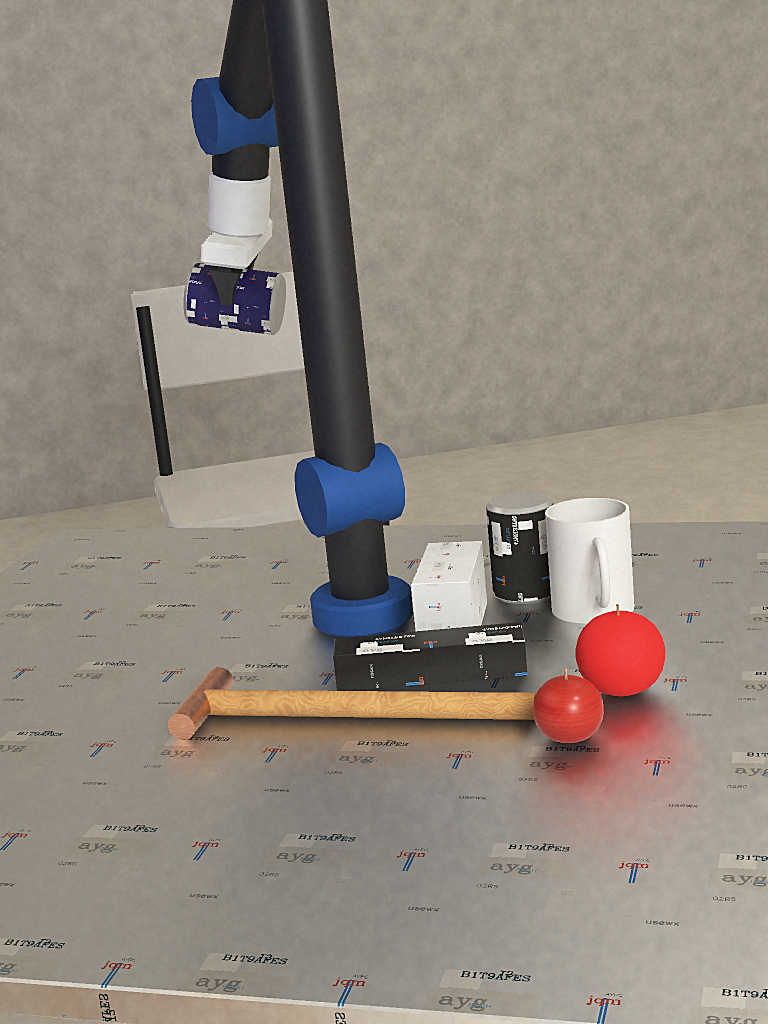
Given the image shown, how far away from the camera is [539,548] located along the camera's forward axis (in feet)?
5.581

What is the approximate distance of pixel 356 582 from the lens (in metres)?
1.676

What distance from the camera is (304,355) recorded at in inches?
64.13

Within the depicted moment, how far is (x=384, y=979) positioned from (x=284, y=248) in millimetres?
3907

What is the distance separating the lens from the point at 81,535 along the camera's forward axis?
2.140m

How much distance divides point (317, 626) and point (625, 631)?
0.397 meters

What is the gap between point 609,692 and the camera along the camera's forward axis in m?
1.445

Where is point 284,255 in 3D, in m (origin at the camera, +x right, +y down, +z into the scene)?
(-0.305, -0.787, 4.794)

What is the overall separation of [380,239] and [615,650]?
3566 millimetres

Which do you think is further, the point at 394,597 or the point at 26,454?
the point at 26,454

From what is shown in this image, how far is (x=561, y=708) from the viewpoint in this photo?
135.0 centimetres

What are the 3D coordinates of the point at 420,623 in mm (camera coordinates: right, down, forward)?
(38, 115, 1610)

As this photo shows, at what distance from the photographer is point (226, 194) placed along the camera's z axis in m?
1.784

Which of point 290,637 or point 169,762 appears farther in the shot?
point 290,637

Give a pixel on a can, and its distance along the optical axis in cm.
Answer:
(247, 307), 183.8 cm

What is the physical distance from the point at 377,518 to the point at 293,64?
0.473 metres

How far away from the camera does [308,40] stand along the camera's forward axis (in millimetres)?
1522

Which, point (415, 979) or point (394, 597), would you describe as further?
point (394, 597)

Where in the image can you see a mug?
(589,558)
